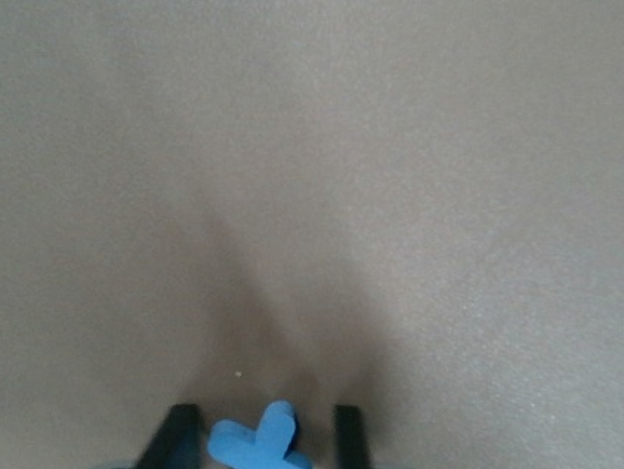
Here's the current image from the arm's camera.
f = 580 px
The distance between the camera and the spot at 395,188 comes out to 147 mm.
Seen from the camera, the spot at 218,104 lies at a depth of 144 mm.
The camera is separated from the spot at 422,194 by 147 mm.
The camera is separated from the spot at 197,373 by 151 mm.
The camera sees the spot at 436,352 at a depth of 151 mm.
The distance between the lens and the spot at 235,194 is 146 mm.
